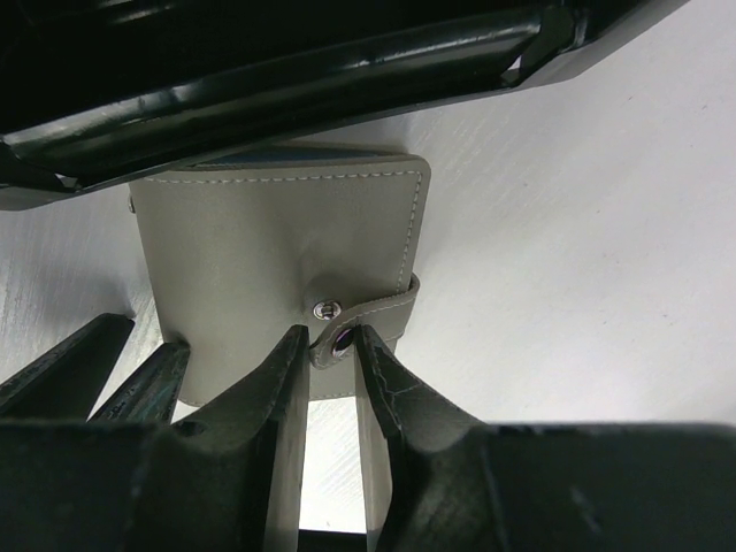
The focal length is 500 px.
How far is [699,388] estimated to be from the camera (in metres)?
0.279

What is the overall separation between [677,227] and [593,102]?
0.234ft

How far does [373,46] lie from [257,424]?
0.204ft

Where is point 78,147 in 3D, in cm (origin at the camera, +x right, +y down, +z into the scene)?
(-4.9, -2.2, 8.1)

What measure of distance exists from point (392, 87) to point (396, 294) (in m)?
0.078

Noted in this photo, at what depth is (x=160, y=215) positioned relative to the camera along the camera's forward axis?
124mm

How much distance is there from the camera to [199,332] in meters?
0.151

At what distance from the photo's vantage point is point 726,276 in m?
0.213

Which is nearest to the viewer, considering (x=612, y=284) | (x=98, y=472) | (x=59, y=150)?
(x=98, y=472)

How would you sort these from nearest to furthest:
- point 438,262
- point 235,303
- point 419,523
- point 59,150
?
point 419,523
point 59,150
point 235,303
point 438,262

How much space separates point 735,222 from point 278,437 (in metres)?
0.195

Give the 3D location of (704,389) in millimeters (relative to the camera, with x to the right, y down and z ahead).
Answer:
(182, 61, 280)

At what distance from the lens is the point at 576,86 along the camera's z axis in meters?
0.140

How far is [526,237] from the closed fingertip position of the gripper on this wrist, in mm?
78

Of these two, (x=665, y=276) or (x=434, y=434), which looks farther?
(x=665, y=276)

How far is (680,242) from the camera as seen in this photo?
193 mm

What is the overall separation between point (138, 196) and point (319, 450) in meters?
0.172

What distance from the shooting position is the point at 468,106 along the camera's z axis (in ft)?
0.451

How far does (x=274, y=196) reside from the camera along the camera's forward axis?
0.406 feet

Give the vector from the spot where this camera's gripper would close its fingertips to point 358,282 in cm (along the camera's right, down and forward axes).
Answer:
(0.8, -1.5, 0.1)

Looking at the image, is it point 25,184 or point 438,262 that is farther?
point 438,262

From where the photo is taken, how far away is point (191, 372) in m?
0.161

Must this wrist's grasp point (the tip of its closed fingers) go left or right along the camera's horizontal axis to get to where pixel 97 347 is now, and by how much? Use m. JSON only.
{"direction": "left", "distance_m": 0.075}

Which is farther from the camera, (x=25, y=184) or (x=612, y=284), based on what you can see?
(x=612, y=284)

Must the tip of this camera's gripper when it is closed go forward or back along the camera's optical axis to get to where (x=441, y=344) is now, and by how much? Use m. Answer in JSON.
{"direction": "forward", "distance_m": 0.059}

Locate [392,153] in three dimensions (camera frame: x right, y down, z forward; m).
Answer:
(0.007, -0.035, 0.142)

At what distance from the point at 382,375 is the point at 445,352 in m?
0.115
